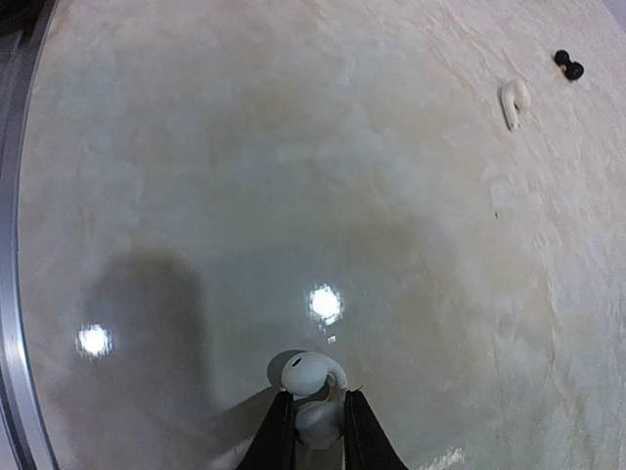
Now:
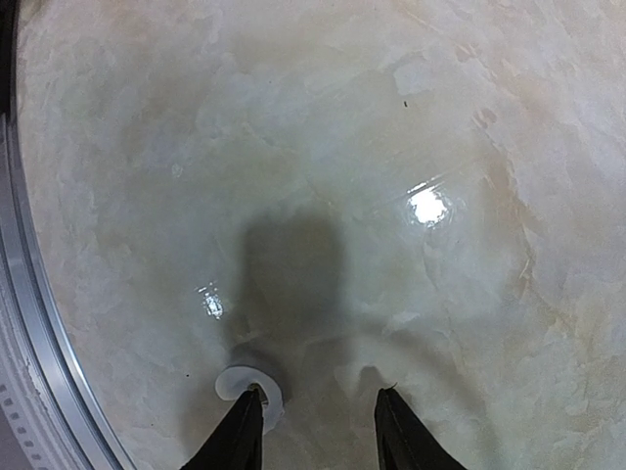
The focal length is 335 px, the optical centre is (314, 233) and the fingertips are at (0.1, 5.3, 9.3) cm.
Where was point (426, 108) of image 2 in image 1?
[508, 222]
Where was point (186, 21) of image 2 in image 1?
[315, 48]
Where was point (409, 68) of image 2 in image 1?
[500, 185]
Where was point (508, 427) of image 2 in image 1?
out of view
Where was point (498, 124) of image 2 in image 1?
[546, 247]
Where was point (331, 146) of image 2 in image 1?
[442, 232]
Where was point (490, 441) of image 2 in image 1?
out of view
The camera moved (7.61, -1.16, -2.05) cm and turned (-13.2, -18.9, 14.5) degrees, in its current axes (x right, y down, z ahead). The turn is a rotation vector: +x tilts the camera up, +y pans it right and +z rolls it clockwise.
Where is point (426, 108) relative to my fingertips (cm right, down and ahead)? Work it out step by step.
Match in image 1: (508, 222)
Lens distortion: too large to triangulate
Depth ~ 11.2 cm
Right of the camera ~ 4.1 cm
Down from the camera ~ -4.6 cm
Offset = (right, down, depth) - fingertips = (4.1, -4.6, 11.2) - (0.1, 5.3, 9.3) = (4.0, -9.9, 1.9) cm
Between the fingers? no
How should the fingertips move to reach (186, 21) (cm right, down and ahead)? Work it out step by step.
Match in image 1: (315, 48)
Lens distortion: too large to triangulate
Depth ~ 12.8 cm
Right of the camera ~ -6.1 cm
Down from the camera ~ -10.0 cm
Offset = (right, down, depth) - fingertips = (-6.1, -10.0, 12.8) - (0.1, 5.3, 9.3) = (-6.2, -15.3, 3.5) cm
Between the fingers? no
